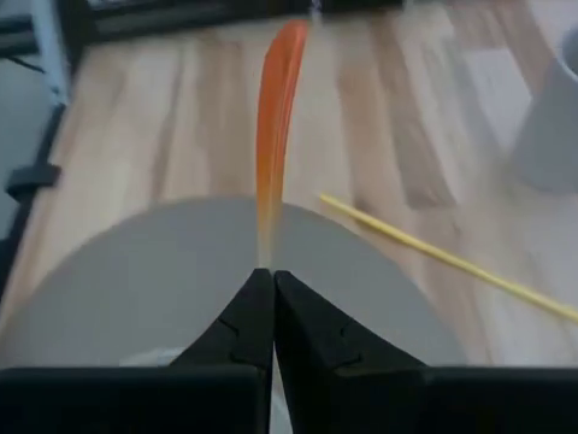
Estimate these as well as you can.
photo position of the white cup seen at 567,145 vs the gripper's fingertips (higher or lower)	higher
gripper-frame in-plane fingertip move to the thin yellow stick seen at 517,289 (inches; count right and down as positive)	7.3, 3.4
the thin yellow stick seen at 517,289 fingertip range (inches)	9.8
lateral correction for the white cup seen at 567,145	right
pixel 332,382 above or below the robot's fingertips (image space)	below
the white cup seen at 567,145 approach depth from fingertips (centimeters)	18.2
